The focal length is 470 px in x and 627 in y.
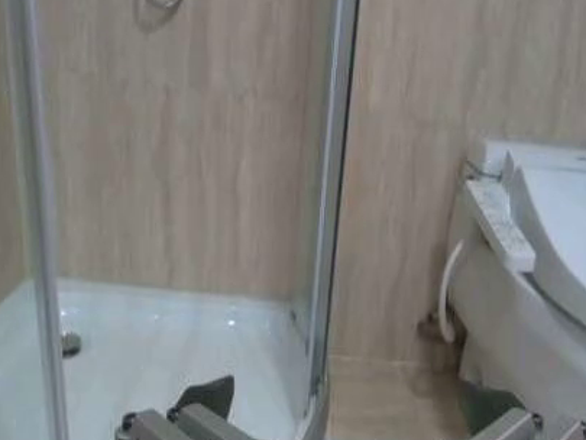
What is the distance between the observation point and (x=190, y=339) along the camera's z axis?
1330mm

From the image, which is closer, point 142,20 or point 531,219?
point 531,219

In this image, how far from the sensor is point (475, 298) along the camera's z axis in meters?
1.162

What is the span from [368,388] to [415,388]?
149mm

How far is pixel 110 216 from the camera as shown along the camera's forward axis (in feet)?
4.576

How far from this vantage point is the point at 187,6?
1.278m

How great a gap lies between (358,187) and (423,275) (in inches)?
11.70

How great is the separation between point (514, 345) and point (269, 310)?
690 mm

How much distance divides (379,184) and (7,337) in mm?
1015

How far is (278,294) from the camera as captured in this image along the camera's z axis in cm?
143.9

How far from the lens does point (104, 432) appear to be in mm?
1051

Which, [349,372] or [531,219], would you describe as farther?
[349,372]

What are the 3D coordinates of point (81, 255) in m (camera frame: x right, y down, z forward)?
(-0.612, 0.078, 1.419)

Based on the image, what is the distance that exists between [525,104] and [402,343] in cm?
65.8

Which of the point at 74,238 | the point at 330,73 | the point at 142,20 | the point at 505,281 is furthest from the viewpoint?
the point at 74,238

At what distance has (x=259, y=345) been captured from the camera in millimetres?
1334

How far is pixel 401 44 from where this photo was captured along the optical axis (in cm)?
130.8

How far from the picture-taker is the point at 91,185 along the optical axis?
1376 mm

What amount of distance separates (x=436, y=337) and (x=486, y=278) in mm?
399

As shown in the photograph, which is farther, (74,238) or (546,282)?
(74,238)

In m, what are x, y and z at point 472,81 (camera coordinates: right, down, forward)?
(0.519, -0.298, 1.330)

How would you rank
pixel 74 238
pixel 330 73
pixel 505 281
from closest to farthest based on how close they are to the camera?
pixel 330 73 < pixel 505 281 < pixel 74 238

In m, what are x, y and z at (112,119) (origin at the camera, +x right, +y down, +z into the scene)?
(-0.492, -0.207, 1.337)
